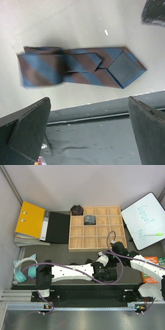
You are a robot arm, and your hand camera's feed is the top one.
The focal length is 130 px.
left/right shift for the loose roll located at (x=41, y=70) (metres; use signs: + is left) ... 0.08
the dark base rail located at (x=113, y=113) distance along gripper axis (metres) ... 0.05
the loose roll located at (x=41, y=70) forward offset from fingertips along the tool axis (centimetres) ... 7
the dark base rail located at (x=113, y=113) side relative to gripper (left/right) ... right
